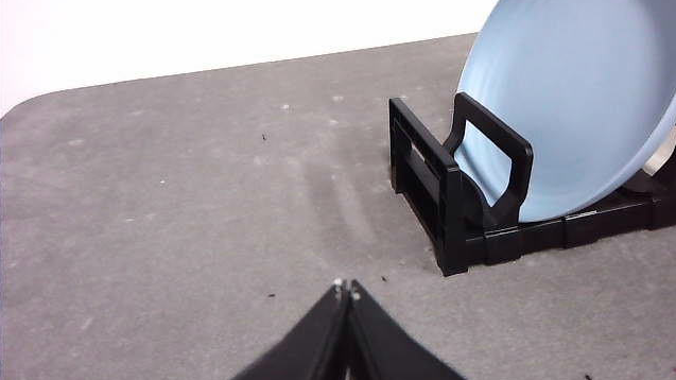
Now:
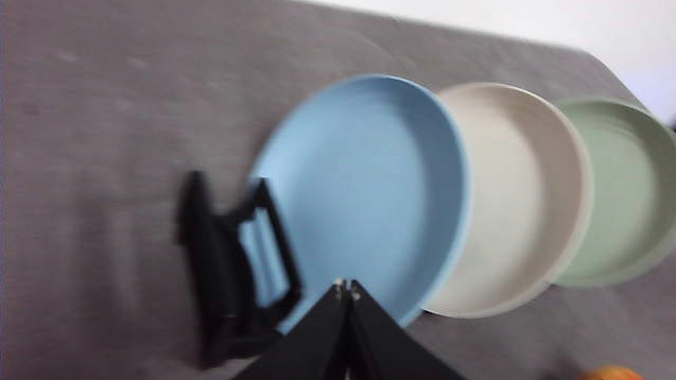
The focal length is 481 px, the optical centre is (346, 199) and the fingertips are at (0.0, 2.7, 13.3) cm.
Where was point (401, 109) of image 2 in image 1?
out of view
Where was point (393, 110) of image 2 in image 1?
out of view
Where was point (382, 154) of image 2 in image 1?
[585, 16]
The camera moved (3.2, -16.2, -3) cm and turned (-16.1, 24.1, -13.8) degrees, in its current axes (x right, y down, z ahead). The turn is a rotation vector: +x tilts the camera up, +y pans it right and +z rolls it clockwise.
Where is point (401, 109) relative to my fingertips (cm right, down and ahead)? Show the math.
In image 1: out of view, so can't triangulate
Estimated depth: about 36.5 cm
Right of the camera = (x - centre x) * depth / focal length = (401 - 346) * 36.5 / 481 = 4.2 cm
Down from the camera = (y - centre y) * depth / focal length = (109 - 199) * 36.5 / 481 = -6.8 cm
From the fingertips = (right, down, depth) - fingertips = (4.2, -6.8, 36.5) - (0.0, 2.7, 13.3) = (4.2, -9.5, 23.2) cm
If I closed now, would that point be between the fingertips? no
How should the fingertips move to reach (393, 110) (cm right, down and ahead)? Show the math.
In image 1: out of view, so can't triangulate
Estimated depth: about 36.9 cm
Right of the camera = (x - centre x) * depth / focal length = (393 - 346) * 36.9 / 481 = 3.6 cm
Down from the camera = (y - centre y) * depth / focal length = (110 - 199) * 36.9 / 481 = -6.8 cm
From the fingertips = (right, down, depth) - fingertips = (3.6, -6.8, 36.9) - (0.0, 2.7, 13.3) = (3.6, -9.5, 23.6) cm
If I closed now, would that point be between the fingertips? no
